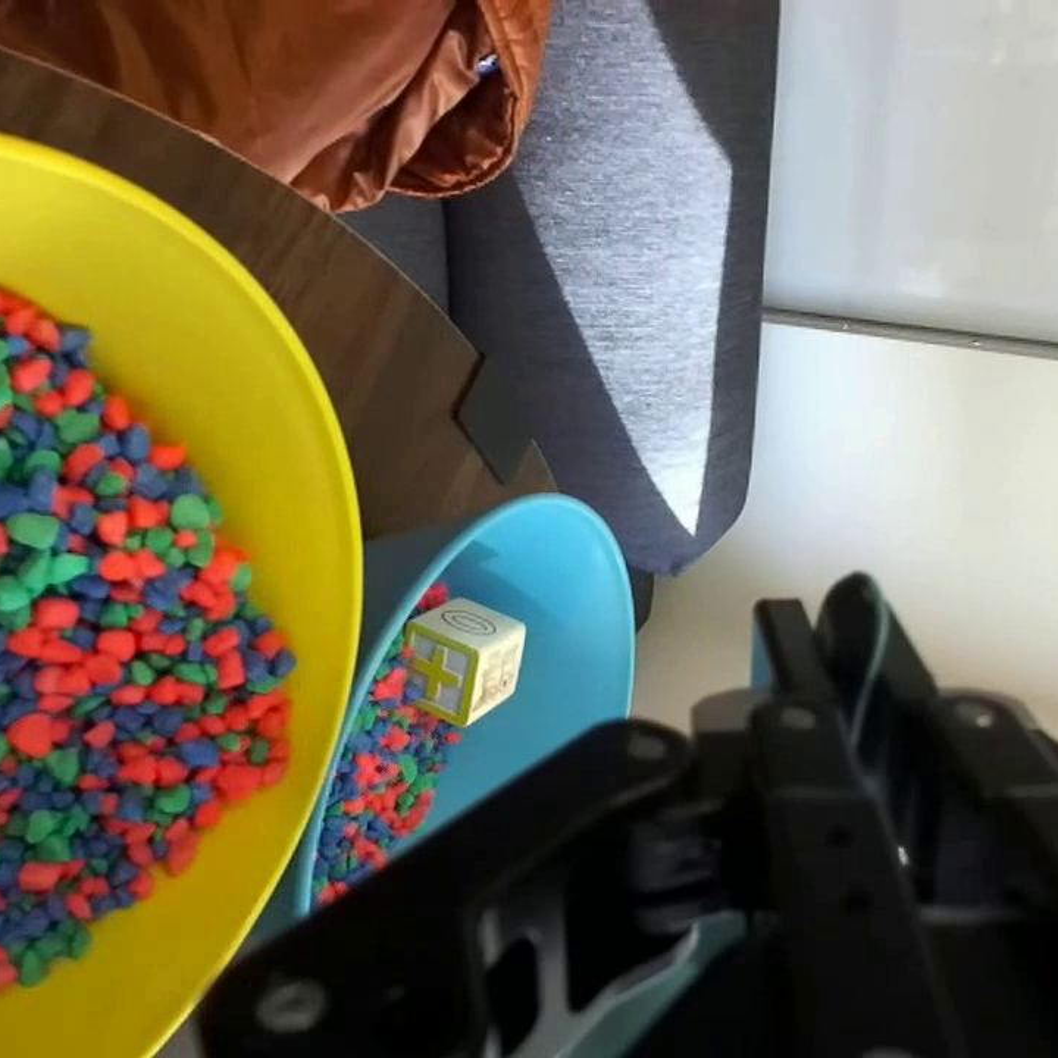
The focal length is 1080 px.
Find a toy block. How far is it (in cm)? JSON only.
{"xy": [475, 660], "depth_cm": 35.6}
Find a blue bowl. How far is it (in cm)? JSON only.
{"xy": [569, 589], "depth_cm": 35.4}
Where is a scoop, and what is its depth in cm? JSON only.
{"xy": [855, 634], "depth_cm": 15.7}
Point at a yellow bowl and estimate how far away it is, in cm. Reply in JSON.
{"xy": [253, 382], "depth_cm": 22.1}
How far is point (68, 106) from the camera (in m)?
0.224
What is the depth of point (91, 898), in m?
0.232
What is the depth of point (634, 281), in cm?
157.1
